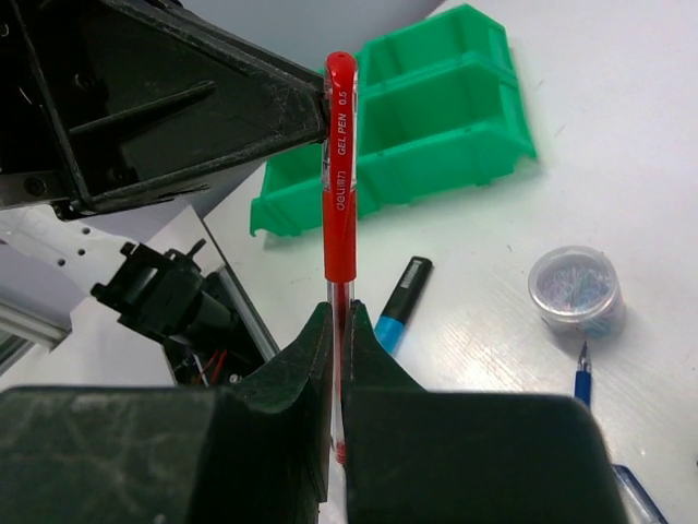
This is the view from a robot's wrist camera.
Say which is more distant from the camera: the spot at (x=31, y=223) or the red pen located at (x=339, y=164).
the spot at (x=31, y=223)
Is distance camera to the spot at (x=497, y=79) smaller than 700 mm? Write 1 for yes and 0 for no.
1
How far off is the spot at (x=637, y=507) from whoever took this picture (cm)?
26.0 cm
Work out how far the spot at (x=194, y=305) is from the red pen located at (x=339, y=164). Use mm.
379 mm
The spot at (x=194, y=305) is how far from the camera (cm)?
45.1 cm
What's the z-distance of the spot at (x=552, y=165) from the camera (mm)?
430 mm
